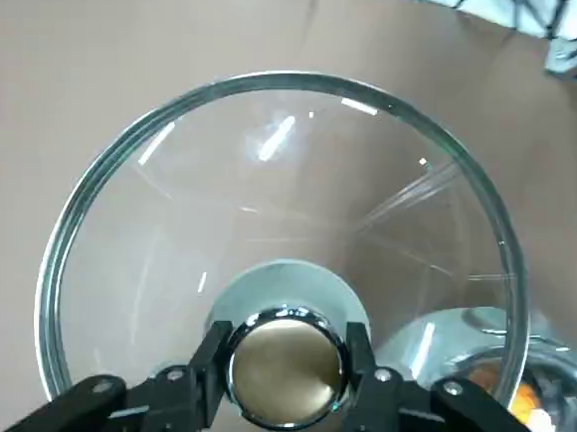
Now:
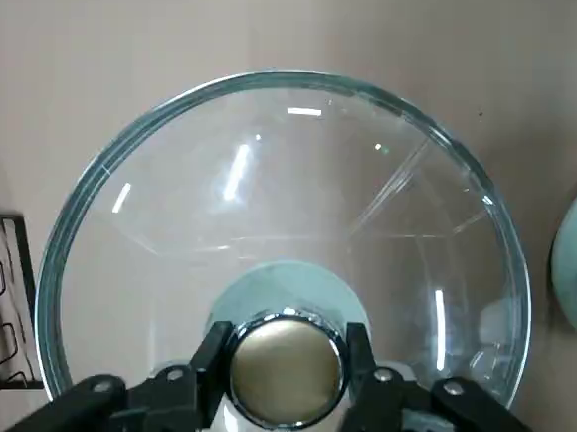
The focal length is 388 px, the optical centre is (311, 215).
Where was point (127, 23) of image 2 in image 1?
[59, 48]
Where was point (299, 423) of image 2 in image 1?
moved
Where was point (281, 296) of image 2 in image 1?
moved
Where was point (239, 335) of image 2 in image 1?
moved
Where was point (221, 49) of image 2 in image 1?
[130, 97]
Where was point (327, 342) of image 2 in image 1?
moved
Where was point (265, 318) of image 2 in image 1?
moved
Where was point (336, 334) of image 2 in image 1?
moved
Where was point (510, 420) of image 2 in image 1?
on the gripper
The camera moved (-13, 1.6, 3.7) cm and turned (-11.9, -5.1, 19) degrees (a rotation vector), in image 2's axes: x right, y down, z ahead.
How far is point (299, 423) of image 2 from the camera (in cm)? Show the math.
Same point in image 1: it moved, so can't triangulate
Depth ≈ 13.0 cm
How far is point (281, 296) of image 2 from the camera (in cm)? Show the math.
Same point in image 1: it moved, so can't triangulate
Depth ≈ 14.7 cm
